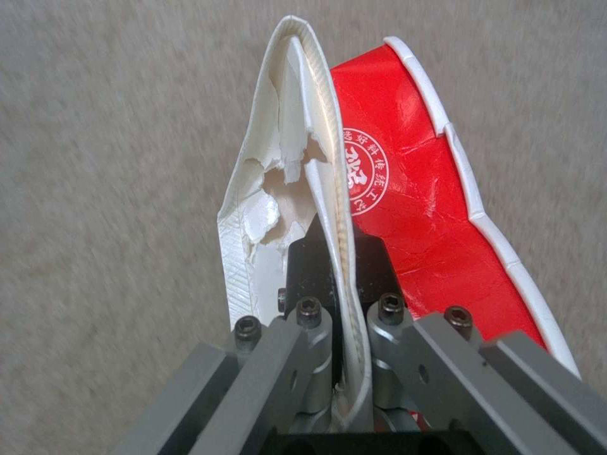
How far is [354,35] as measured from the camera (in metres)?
0.294

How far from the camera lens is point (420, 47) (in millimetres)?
292

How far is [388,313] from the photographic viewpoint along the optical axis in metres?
0.091

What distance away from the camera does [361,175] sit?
7.05 inches

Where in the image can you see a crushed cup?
(405, 209)

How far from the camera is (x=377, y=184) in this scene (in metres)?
0.173

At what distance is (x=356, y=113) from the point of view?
18.9 cm
